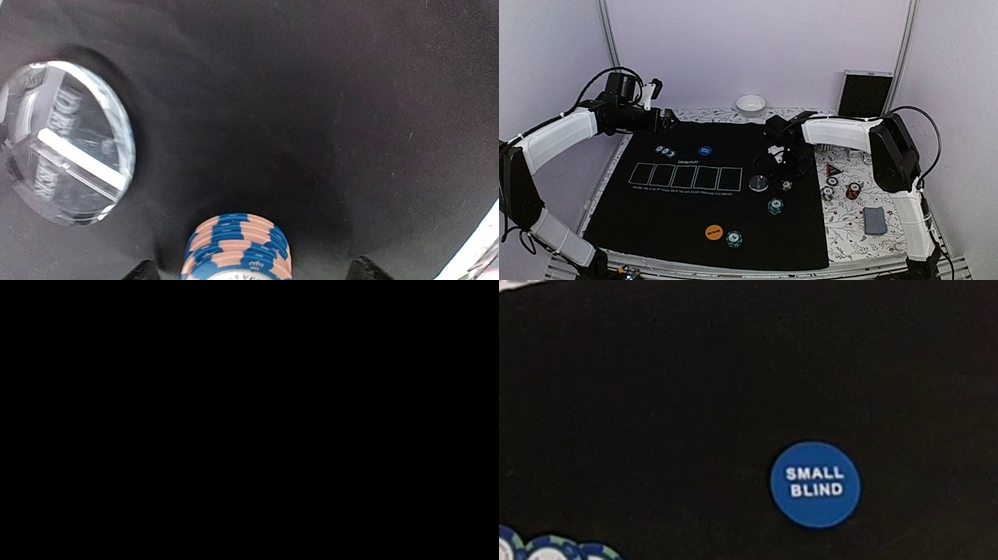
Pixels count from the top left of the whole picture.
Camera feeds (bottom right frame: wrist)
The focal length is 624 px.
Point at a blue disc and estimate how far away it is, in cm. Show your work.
Location: (816, 487)
Edge pixels: (770, 486), (862, 486)
Span in pixels = 862 − 770 = 92 px
Physical span ≈ 4.9 cm
Distance = focal length × physical span ÷ span in pixels = 624 × 4.9 ÷ 92 = 33.2 cm
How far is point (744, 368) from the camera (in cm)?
35.9
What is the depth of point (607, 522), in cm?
30.8
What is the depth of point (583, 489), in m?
0.313
